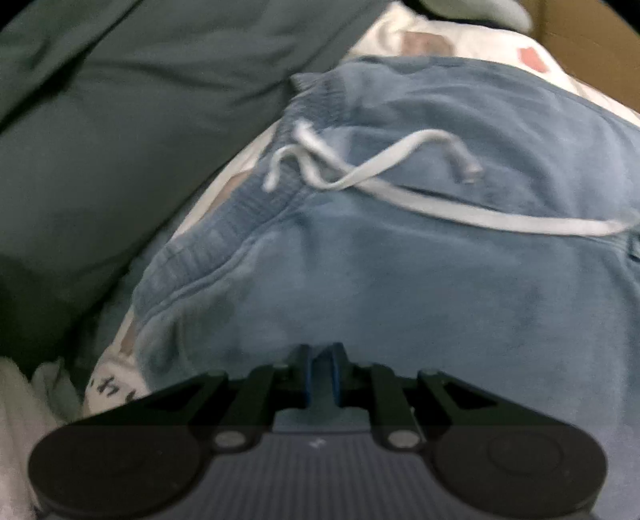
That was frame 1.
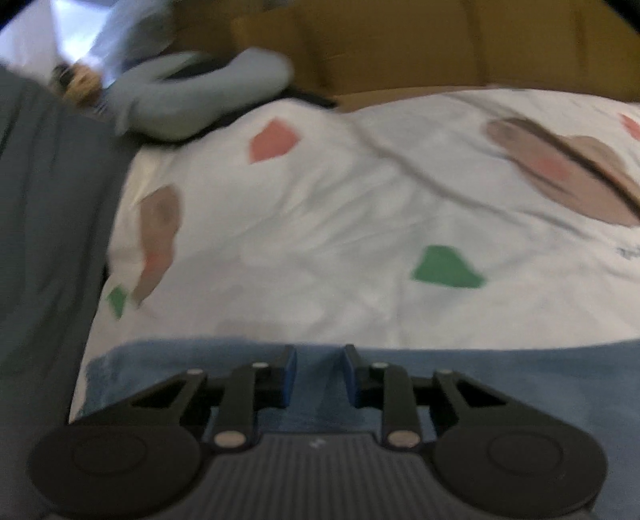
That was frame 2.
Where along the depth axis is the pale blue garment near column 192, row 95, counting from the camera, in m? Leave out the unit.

0.342

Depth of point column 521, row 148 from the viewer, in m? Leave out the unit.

0.242

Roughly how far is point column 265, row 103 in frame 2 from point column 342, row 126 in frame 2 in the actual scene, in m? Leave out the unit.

0.140

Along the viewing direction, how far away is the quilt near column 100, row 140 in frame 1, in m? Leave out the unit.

0.173

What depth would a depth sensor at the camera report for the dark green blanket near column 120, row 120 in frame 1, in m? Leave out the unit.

0.180

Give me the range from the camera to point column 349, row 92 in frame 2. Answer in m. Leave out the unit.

0.504

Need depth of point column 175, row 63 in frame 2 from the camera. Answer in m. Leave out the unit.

0.393

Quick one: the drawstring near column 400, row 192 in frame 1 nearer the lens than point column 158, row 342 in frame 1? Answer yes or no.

No.

